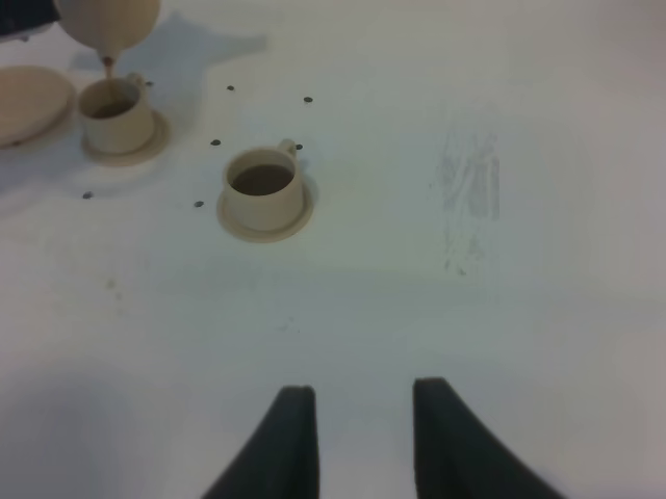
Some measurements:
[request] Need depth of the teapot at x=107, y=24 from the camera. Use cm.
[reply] Maybe 47.1 cm.
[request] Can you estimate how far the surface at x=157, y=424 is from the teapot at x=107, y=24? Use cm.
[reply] approx 29.5 cm
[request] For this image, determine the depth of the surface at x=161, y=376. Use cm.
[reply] It's roughly 39.9 cm from the lens.
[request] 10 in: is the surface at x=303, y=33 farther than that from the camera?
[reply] Yes.
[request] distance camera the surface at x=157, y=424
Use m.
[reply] I'd say 0.379 m.
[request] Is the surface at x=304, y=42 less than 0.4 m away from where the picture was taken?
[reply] No.
